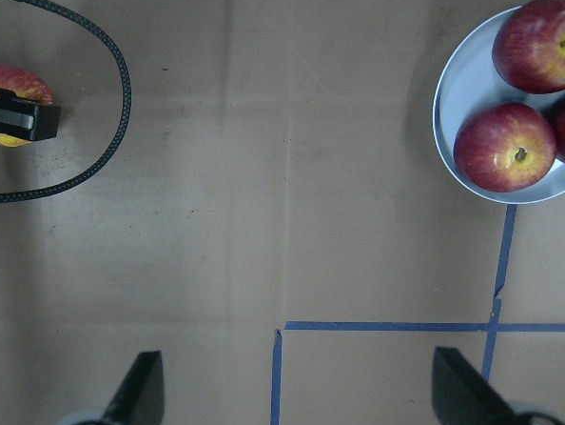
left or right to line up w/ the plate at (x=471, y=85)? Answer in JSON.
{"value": "right"}

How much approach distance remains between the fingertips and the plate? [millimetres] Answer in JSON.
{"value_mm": 276}

